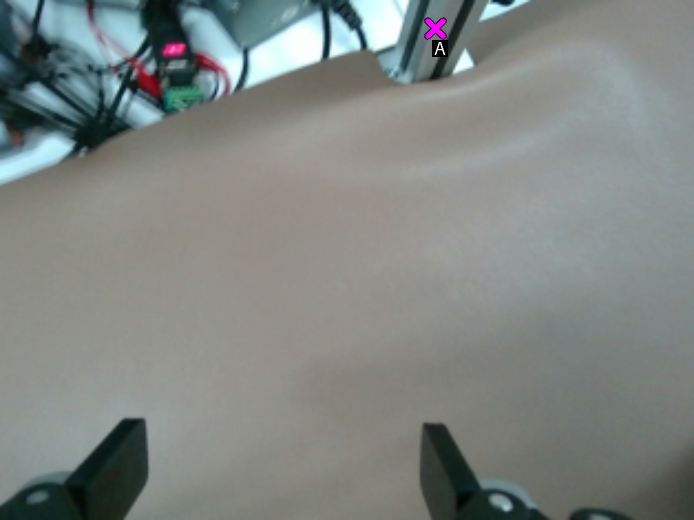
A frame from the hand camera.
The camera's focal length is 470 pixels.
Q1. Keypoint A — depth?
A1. 33.0 centimeters

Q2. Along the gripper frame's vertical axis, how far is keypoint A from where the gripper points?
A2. up: 22.1 centimeters

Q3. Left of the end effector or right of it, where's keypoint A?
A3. right

